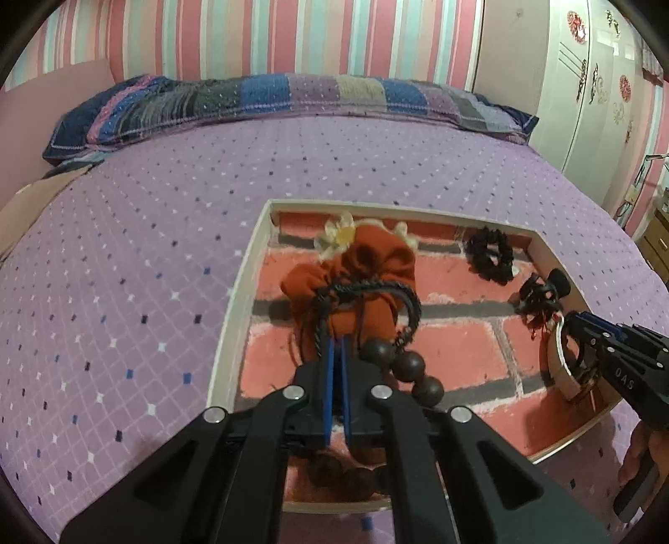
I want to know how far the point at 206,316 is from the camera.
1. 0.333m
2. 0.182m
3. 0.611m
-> 2
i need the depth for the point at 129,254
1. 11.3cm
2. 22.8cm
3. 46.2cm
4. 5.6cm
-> 2
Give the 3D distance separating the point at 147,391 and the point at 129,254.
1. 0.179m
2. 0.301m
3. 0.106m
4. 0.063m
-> 1
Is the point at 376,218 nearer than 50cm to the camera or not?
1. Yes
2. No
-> 1
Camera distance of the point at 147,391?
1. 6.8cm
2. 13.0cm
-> 2
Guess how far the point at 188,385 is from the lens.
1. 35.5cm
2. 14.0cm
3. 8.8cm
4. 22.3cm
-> 2
